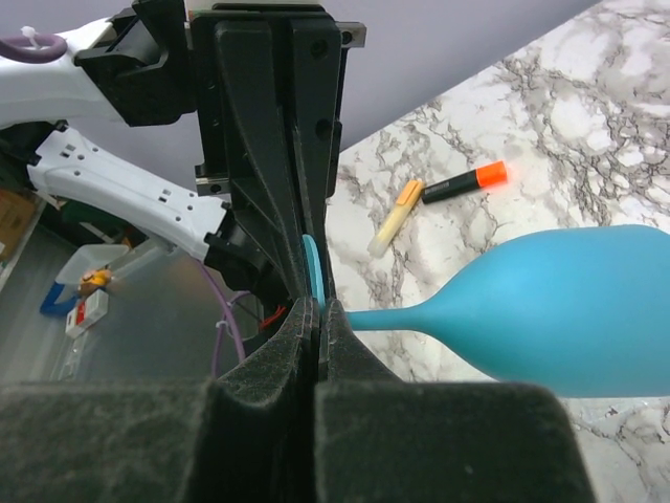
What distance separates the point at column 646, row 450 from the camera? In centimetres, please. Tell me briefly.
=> 29.0 cm or so.
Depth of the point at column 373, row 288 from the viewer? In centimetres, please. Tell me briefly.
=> Close to 50.2 cm.
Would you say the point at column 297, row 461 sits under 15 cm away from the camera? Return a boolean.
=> true
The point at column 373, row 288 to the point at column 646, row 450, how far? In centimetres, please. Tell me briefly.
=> roughly 29.4 cm
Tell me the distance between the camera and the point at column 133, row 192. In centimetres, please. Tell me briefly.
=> Maybe 43.7 cm.
